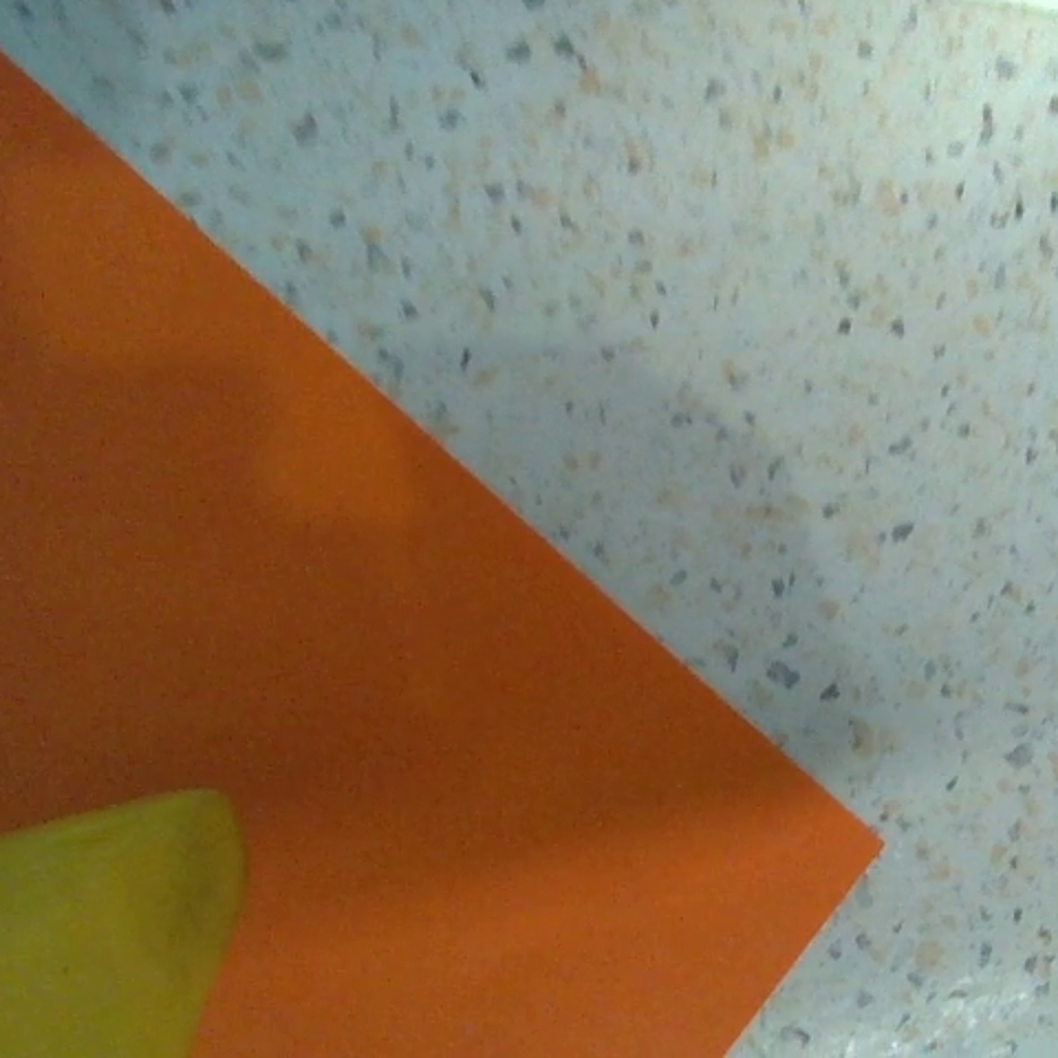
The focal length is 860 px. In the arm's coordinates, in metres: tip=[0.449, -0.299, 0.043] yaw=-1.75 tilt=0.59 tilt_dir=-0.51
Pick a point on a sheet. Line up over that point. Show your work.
Sheet: pixel (278, 664)
Spot straight below the gripper: (625, 786)
Error right in the image ~ -0.046 m
Error up in the image ~ 0.018 m
Image right, in the arm's axes = (cos(yaw), sin(yaw)) = (cos(-1.75), sin(-1.75)) = (-0.178, -0.984)
Image up, in the arm's axes = (-sin(yaw), cos(yaw)) = (0.984, -0.178)
Move = error right * image right + error up * image up = -0.046 * (-0.178, -0.984) + 0.018 * (0.984, -0.178) = (0.026, 0.042) m
Target = tip + move = (0.449, -0.299) + (0.026, 0.042) = (0.475, -0.257) m
Length of the move = sqrt(0.026**2 + 0.042**2) = 0.049 m
Lined up to begin with (within 0.02 m)? 0.049 >= 0.02, so no
